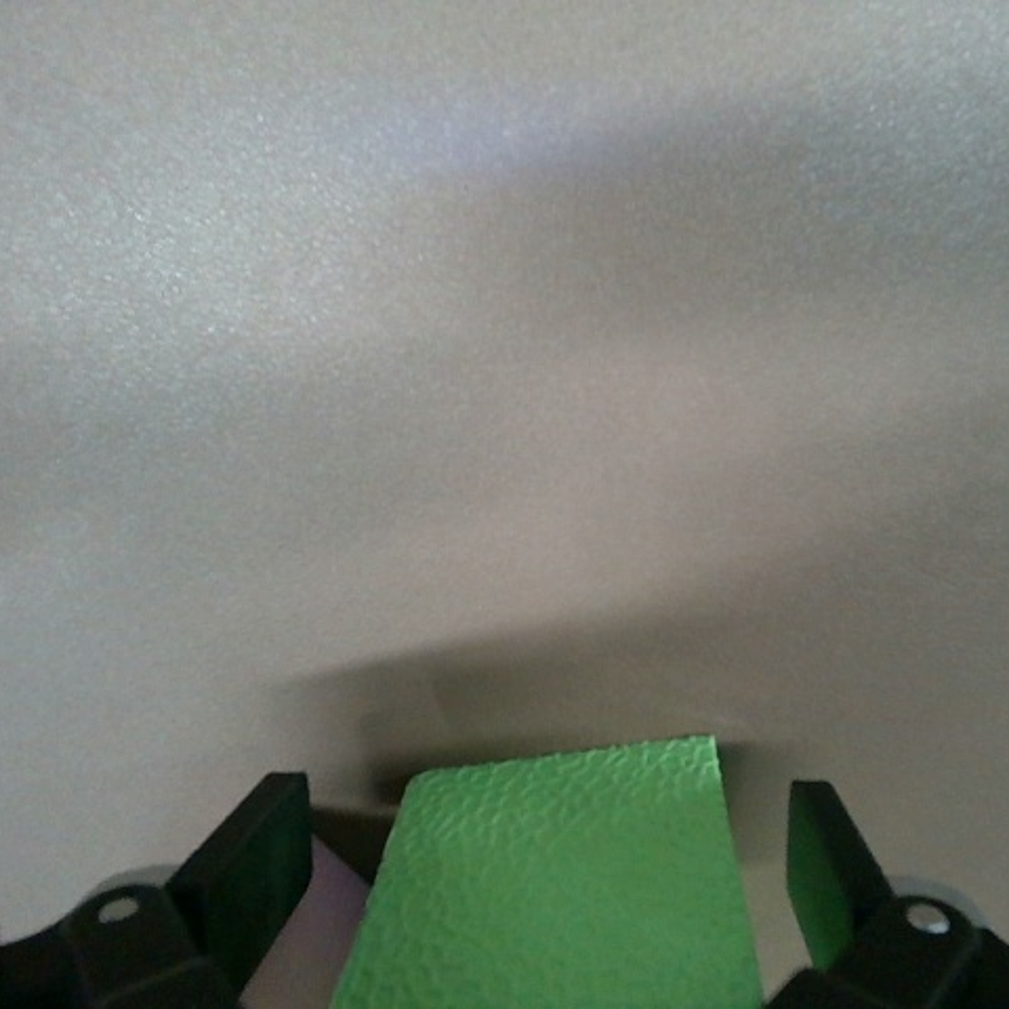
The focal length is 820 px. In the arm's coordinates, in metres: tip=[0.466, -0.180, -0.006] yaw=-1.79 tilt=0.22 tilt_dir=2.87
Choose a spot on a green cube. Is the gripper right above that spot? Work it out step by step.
Green cube: at (556, 886)
Where the gripper would land: (550, 818)
Offset right in the picture ~ 0.004 m
Offset up in the picture ~ 0.018 m, after correcting for the viewing angle (in raw pixels, the point is below the landing spot)
Picture right, in the arm's axes = (cos(yaw), sin(yaw)) = (cos(-1.79), sin(-1.79)) = (-0.217, -0.976)
Picture up, in the arm's axes = (-sin(yaw), cos(yaw)) = (0.976, -0.217)
Move = offset right * picture right + offset up * picture up = 0.004 * (-0.217, -0.976) + 0.018 * (0.976, -0.217) = (0.017, -0.008) m
New position = tip + move = (0.466, -0.180) + (0.017, -0.008) = (0.483, -0.188) m
Distance to move = sqrt(0.017**2 + (-0.008)**2) = 0.019 m
Lined up (within 0.02 m)? 0.019 < 0.02, so yes
